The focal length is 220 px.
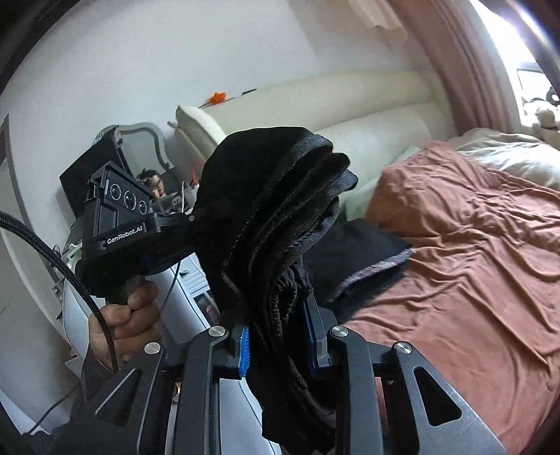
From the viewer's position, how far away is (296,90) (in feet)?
2.846

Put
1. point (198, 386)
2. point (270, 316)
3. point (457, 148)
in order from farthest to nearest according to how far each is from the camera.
point (457, 148) → point (270, 316) → point (198, 386)

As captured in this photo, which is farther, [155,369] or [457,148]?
[457,148]

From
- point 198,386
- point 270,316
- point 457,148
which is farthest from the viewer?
point 457,148

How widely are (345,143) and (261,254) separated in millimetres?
980

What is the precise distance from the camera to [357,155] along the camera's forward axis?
928mm

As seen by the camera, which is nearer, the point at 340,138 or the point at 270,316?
the point at 270,316

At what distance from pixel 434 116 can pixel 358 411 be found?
167.2 centimetres

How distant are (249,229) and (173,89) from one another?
3.428ft

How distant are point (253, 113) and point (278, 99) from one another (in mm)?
135

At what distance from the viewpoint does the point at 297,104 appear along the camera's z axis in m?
0.879

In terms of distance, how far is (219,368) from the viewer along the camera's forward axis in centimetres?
7.5

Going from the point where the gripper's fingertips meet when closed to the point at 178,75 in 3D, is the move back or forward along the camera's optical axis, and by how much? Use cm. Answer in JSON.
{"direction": "forward", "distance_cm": 61.1}

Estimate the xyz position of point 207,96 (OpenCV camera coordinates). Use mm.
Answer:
(-307, -658, 815)

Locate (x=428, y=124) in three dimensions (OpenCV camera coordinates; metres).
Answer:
(0.953, -0.752, 1.036)

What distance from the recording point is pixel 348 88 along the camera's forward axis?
91.0 centimetres

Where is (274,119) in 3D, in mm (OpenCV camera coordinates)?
(-7, -535, 874)

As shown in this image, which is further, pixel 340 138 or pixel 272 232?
pixel 340 138

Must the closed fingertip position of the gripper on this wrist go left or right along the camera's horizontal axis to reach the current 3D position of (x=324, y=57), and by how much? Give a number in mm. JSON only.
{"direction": "right", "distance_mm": 252}

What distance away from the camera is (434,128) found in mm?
1050

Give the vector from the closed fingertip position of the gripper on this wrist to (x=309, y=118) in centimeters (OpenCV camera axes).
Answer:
(14.6, -60.0, 77.0)

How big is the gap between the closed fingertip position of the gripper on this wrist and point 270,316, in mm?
28

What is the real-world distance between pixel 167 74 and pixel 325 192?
110.3 cm

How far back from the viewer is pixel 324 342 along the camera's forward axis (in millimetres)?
82

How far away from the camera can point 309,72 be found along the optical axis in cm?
87.7

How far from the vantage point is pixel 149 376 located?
64 millimetres

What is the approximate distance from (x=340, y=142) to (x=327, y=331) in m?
0.993
